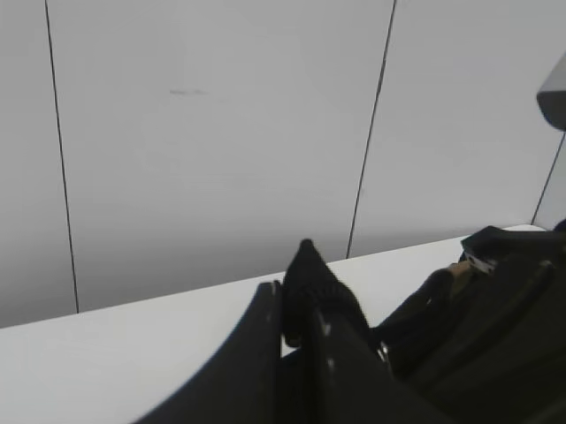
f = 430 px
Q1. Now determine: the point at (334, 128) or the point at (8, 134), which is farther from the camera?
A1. That would be the point at (334, 128).

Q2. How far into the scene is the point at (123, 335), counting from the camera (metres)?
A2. It's 0.466 m away.

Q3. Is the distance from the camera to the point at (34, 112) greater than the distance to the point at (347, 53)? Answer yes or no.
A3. No.

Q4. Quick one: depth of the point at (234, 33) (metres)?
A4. Its depth is about 0.531 m.

